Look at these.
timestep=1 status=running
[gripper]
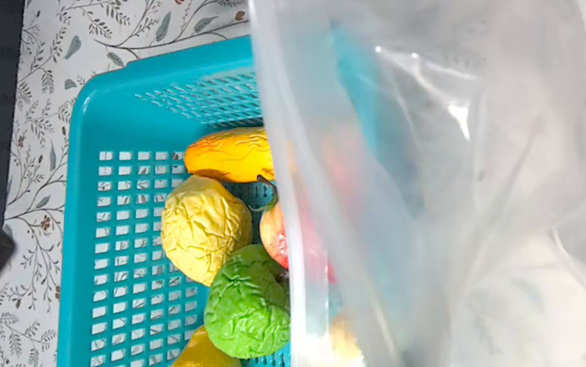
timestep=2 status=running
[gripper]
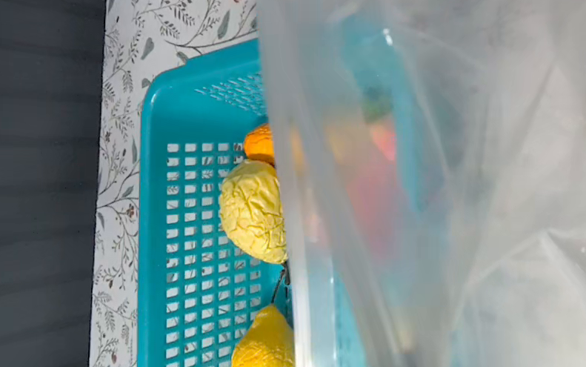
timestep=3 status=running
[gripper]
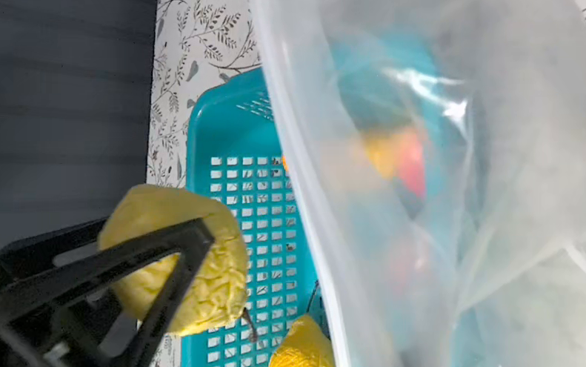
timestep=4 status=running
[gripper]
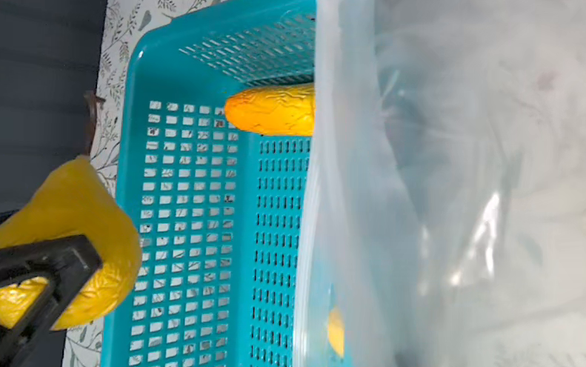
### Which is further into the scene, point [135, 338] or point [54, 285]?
point [135, 338]

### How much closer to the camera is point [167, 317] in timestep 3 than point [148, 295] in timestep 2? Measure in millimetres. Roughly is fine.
181 mm

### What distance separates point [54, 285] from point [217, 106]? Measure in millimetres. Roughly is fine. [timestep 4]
~289 mm

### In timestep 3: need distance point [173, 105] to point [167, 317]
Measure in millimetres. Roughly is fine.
~499 mm

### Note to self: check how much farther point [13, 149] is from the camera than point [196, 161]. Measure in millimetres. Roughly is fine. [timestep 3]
~267 mm

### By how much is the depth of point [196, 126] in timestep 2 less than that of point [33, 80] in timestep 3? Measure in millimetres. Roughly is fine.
277 mm

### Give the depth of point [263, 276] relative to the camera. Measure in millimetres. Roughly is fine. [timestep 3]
~487 mm

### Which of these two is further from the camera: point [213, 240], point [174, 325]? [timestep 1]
point [174, 325]

